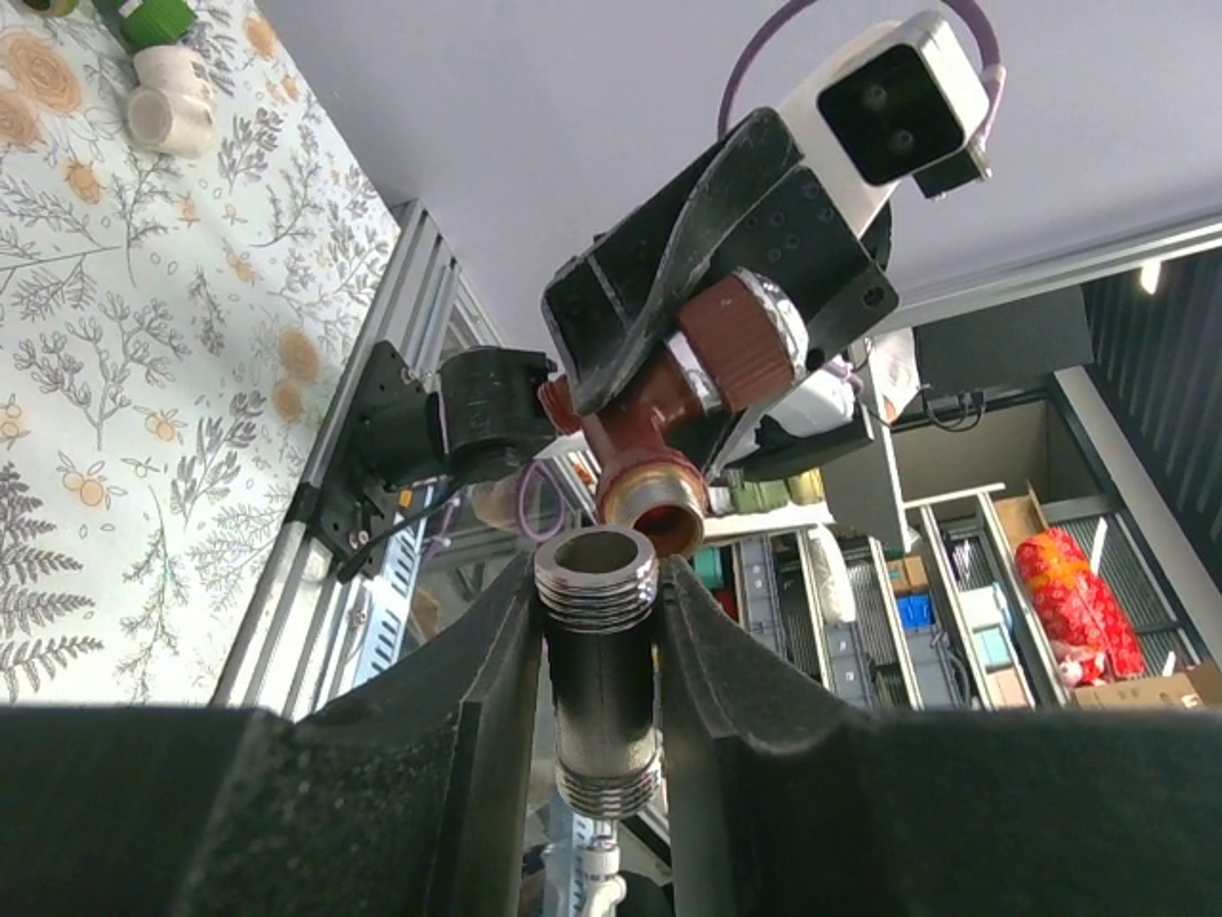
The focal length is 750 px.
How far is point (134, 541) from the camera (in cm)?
36.2
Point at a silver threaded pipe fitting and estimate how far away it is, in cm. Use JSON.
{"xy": [596, 574], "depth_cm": 11.8}
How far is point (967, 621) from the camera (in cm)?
390.2
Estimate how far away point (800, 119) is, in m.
0.265
